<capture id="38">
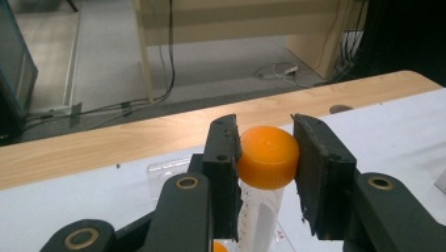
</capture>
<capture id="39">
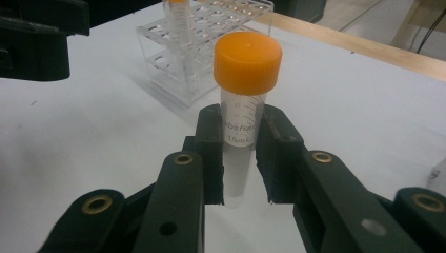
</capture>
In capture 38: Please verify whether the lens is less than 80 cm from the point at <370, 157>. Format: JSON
{"value": true}

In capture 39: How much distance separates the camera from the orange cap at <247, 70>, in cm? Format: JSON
{"value_cm": 6}

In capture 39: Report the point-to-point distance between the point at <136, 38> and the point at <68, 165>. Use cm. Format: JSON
{"value_cm": 26}

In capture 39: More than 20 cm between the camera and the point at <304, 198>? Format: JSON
{"value": false}

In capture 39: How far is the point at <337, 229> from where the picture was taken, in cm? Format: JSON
{"value_cm": 5}

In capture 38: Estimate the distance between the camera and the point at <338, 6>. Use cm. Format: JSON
{"value_cm": 157}

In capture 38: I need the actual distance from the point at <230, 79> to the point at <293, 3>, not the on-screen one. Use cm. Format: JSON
{"value_cm": 61}

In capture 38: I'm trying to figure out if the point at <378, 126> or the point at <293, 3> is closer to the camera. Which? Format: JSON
{"value": "point at <378, 126>"}

